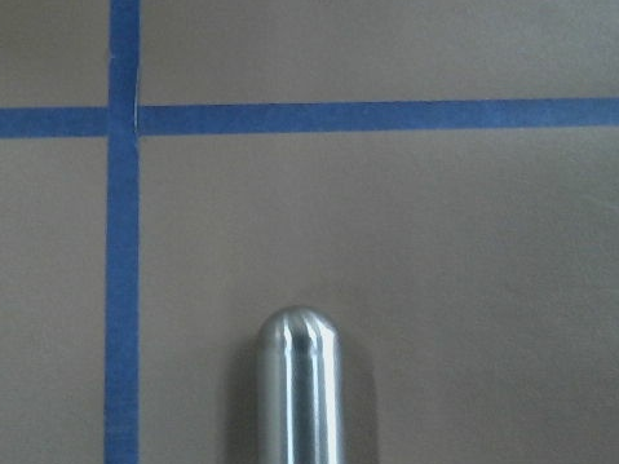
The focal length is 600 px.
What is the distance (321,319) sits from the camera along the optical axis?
0.180m

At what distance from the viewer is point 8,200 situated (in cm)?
17.9

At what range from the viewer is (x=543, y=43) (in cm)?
20.3

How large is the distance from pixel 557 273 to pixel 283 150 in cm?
9.4

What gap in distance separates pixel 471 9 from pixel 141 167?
121 millimetres

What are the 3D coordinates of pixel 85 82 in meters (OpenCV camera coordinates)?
(-0.070, -0.047, 0.187)

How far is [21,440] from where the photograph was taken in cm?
16.9

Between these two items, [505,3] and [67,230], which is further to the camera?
[505,3]

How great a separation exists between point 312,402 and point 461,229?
2.79 inches

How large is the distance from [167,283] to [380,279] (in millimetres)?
65

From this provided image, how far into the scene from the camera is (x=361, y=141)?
7.55 inches

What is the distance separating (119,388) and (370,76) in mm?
124

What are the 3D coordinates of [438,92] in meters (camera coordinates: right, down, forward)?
(0.042, -0.045, 0.197)

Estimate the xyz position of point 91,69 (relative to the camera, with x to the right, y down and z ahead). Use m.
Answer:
(-0.069, -0.052, 0.188)

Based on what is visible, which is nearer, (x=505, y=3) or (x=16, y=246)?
(x=16, y=246)

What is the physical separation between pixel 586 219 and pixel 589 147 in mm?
24

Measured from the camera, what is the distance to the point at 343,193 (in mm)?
189

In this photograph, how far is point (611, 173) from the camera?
198 mm

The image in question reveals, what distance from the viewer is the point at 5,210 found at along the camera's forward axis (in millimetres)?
178

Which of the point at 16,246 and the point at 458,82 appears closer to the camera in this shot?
the point at 16,246

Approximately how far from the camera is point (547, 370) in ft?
0.609
